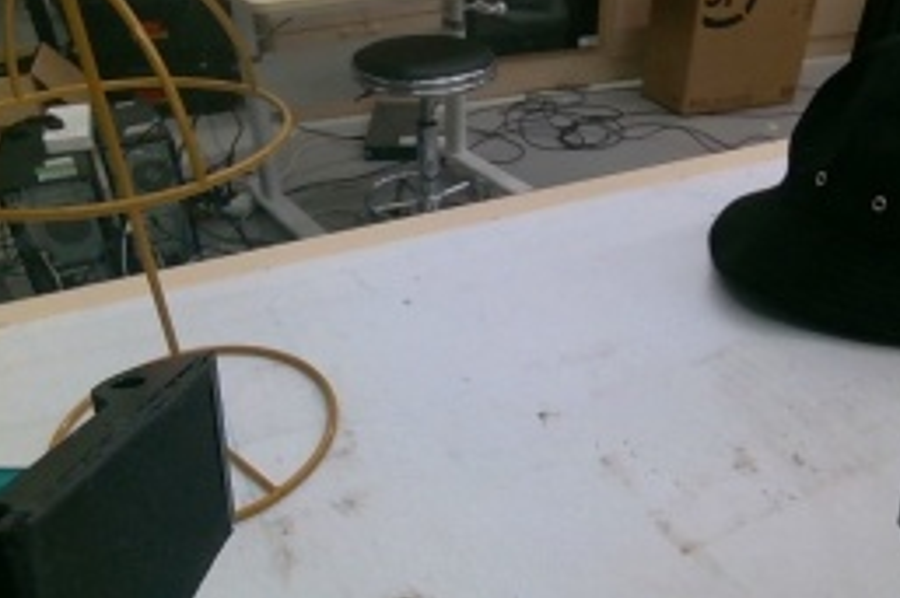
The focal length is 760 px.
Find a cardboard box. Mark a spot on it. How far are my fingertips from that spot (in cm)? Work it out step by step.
Where the fingertips would meet: pixel (555, 400), depth ~ 11.4 cm
Cardboard box: pixel (726, 12), depth ~ 256.7 cm
Forward = object depth - fingertip depth = 256.7 - 11.4 = 245.3 cm
Right of the fingertips ~ 78.9 cm
Down from the fingertips ~ -115.4 cm
Total distance = sqrt(forward**2 + right**2 + down**2) = sqrt(245.3**2 + 78.9**2 + (-115.4)**2) = 282.3 cm
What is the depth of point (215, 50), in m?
2.39
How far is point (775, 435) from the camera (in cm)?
44.2
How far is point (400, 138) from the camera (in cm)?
244.0
